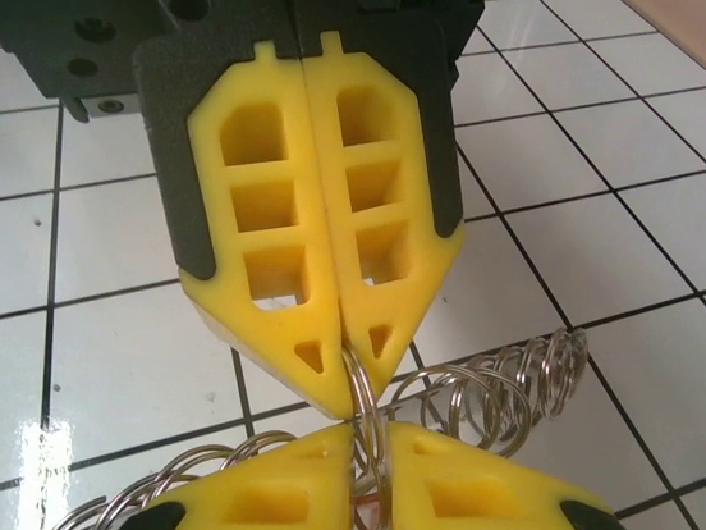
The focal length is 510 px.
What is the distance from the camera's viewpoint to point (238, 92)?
8.2 centimetres

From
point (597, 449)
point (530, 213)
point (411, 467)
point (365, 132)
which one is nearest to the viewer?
point (411, 467)

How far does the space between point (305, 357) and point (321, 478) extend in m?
0.03

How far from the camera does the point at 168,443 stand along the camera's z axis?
258 mm

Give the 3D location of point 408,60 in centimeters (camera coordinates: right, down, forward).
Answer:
(1.0, -3.6, 8.9)

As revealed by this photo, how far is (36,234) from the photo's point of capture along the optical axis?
333mm

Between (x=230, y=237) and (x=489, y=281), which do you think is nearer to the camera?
(x=230, y=237)

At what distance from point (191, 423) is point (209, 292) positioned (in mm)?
206

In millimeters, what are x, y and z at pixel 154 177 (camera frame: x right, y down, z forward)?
(-145, -64, 369)

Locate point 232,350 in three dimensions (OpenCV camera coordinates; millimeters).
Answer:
(-69, 49, 291)

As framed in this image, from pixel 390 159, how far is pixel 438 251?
19mm

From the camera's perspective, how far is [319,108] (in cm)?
8.5

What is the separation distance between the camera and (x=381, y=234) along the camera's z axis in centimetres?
9.4

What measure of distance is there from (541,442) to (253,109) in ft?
0.82

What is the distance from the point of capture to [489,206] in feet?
1.22

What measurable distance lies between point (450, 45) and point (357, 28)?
2.03 inches

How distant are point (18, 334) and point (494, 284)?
288mm

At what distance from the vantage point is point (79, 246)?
0.33 metres

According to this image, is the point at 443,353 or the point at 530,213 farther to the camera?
the point at 530,213

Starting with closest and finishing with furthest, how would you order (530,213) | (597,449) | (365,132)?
(365,132) < (597,449) < (530,213)

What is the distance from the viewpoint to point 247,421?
0.875 ft

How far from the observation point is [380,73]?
0.09m

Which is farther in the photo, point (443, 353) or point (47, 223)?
point (47, 223)
